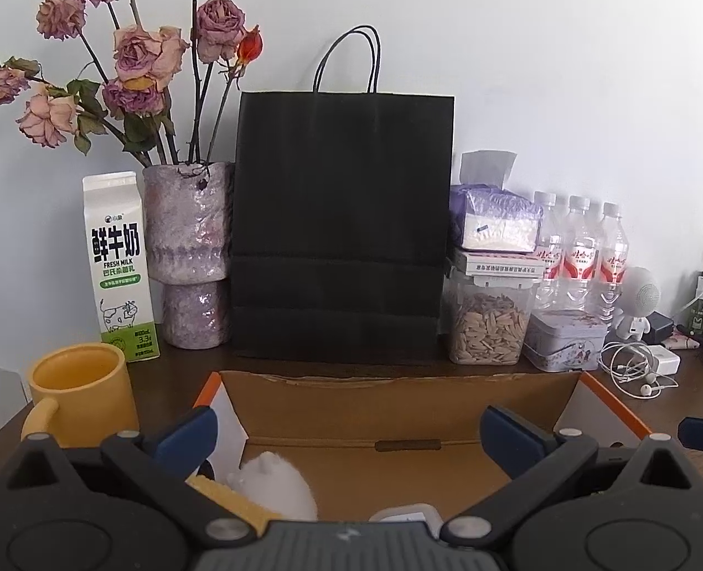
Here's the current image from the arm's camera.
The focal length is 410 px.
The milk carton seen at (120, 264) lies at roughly 0.43m from the camera.
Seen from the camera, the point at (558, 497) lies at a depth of 0.07m.
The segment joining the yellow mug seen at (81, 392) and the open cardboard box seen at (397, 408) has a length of 0.26m.
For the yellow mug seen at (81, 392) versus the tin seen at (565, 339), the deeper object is the tin.
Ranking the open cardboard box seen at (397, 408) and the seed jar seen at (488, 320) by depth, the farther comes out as the seed jar.
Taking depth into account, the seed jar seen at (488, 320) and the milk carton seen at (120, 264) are 0.45m apart.
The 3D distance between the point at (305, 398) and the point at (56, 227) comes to 0.57m.
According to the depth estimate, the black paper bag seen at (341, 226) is 0.48m from the camera.
